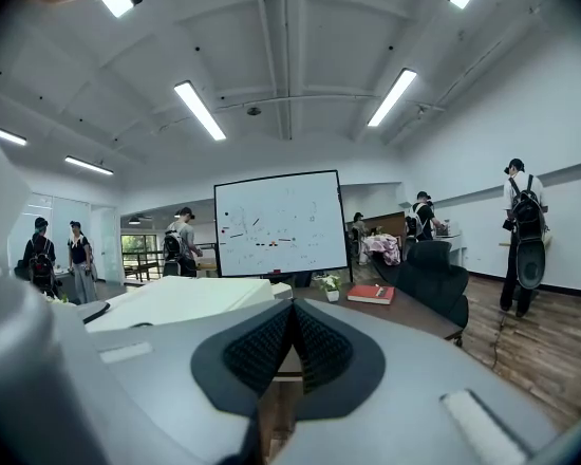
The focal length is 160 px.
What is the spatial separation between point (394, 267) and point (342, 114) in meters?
3.310

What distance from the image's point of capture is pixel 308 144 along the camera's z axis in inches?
137.98

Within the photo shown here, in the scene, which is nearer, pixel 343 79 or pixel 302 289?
pixel 302 289

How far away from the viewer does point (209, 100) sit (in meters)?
2.133

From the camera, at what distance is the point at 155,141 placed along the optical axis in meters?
3.045

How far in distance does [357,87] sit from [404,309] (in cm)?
331.3

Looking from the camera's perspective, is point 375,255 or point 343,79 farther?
point 343,79

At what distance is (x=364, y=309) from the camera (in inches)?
29.91

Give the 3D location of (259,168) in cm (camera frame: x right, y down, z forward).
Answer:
(-72.6, -147.0, 348.3)

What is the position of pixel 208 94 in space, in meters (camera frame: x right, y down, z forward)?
(-1.424, -2.325, 2.004)

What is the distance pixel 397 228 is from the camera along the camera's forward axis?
4112mm

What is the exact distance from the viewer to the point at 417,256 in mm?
863

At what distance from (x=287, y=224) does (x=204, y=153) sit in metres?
3.495

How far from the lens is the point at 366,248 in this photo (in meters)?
1.374

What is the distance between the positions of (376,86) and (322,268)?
316.9 centimetres

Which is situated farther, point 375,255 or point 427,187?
point 427,187

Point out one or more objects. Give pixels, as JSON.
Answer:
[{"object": "board", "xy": [184, 299]}]

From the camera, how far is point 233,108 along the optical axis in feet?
5.981
